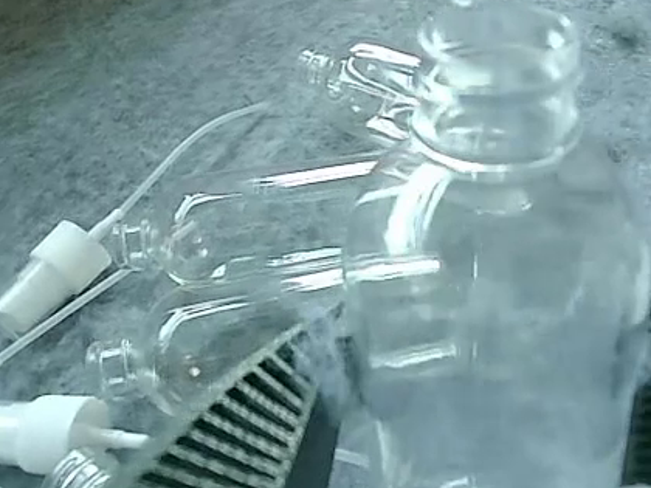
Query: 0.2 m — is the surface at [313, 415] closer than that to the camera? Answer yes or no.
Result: Yes
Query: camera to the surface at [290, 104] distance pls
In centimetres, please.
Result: That's 32.4 cm.
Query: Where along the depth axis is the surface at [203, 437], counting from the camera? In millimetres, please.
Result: The camera is 100 mm from the surface at [203, 437].
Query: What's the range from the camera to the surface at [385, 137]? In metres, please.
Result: Somewhere near 0.298 m.
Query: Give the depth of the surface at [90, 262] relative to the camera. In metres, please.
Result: 0.257 m, roughly.
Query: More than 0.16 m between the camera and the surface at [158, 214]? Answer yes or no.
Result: Yes
